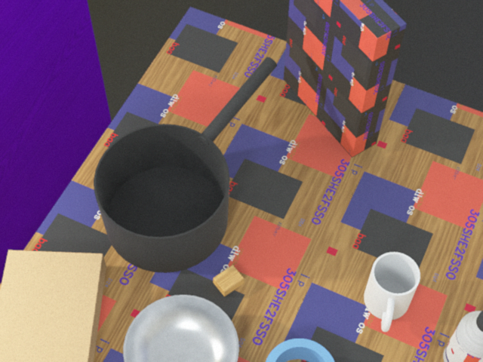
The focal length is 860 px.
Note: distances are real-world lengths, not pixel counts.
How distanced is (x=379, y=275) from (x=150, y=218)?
0.366 m

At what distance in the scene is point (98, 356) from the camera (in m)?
1.245

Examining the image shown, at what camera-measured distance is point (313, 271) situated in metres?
1.319

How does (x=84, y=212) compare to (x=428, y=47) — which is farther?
(x=428, y=47)

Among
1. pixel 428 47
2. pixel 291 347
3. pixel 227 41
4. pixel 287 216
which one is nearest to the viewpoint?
pixel 291 347

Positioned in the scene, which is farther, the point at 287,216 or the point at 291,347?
the point at 287,216

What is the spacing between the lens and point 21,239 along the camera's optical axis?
1892 mm

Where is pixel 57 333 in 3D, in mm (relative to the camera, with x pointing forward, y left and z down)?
(1215, 259, 215)

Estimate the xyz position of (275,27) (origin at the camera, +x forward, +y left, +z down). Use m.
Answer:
(2.414, -0.096, -0.429)

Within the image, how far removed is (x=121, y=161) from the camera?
134.7 centimetres

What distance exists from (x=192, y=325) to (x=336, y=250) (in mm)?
254

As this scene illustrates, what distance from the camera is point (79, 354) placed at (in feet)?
3.936

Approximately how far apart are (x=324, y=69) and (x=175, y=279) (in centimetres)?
40.3

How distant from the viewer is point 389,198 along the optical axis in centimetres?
139.0

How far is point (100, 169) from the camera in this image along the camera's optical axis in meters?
1.292

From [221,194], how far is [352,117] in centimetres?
24.2

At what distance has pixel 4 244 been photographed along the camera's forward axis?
1.824 m

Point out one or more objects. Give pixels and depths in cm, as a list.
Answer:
- mug (392,280): 130.8 cm
- block (228,280): 129.0 cm
